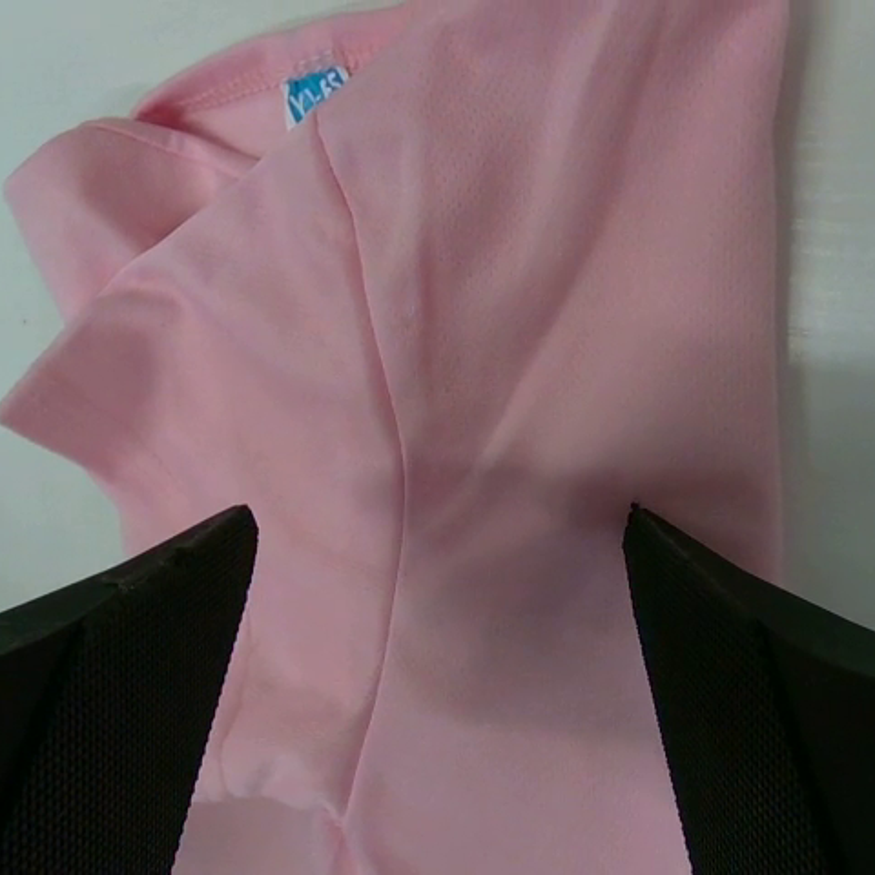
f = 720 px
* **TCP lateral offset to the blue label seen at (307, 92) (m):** 0.035 left
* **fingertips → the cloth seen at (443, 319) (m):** 0.044
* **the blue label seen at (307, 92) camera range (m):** 0.179
